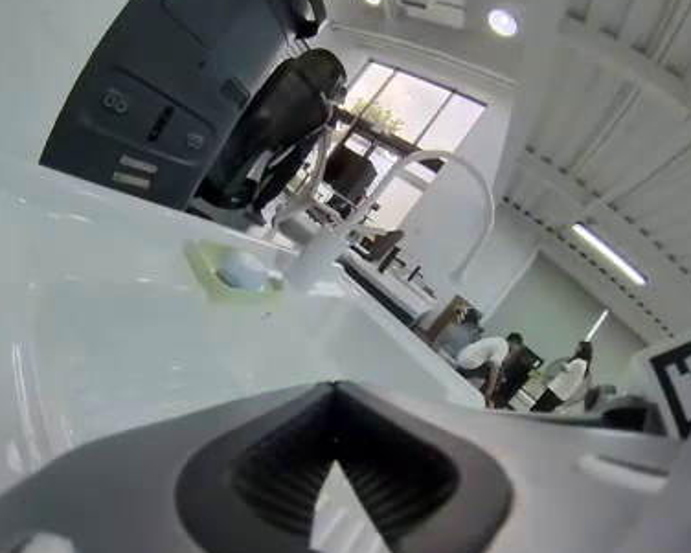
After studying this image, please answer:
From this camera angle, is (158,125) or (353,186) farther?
(353,186)

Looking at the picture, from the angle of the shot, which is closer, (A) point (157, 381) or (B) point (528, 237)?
(A) point (157, 381)

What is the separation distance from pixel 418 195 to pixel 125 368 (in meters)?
5.492

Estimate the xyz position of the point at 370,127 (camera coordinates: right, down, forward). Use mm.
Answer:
(566, -3161, 5420)

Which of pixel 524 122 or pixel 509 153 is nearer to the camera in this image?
pixel 524 122

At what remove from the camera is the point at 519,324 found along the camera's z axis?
15.634 ft

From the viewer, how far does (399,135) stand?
5.277 meters

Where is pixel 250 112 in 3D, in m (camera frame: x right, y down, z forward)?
(-0.377, -0.660, 0.967)

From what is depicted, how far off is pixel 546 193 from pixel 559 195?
0.239 metres

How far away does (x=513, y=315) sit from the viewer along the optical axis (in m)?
4.810

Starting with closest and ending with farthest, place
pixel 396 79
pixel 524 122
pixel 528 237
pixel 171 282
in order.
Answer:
pixel 171 282, pixel 524 122, pixel 528 237, pixel 396 79

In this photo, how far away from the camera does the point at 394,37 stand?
458.1 centimetres

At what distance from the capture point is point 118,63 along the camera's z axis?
0.996 feet

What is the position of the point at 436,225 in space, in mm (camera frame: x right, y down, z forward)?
(1706, -944, 5026)

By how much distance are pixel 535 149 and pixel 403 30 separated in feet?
13.394

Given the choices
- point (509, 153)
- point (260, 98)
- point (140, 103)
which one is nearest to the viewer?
point (140, 103)

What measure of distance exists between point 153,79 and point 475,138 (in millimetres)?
5742

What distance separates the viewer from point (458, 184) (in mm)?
4923

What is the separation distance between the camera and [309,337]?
545 mm

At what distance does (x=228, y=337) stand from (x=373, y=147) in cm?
581.7

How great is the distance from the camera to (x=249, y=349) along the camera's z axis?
14.70 inches

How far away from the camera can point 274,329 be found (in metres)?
0.411

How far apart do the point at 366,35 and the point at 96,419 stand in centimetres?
728.6
